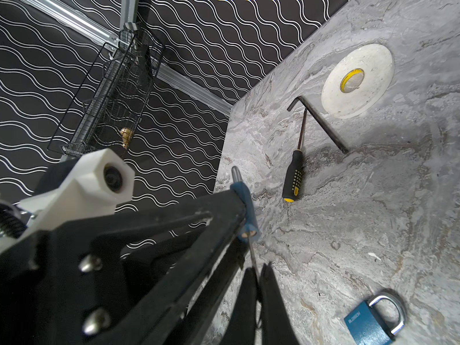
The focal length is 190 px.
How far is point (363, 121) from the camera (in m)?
0.294
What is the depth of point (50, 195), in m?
0.116
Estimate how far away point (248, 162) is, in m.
0.537
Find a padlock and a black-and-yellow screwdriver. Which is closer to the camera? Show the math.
Padlock: pixel (369, 329), depth ≈ 19.8 cm
Black-and-yellow screwdriver: pixel (294, 173), depth ≈ 34.5 cm
Depths: 19.8 < 34.5
Closer: padlock
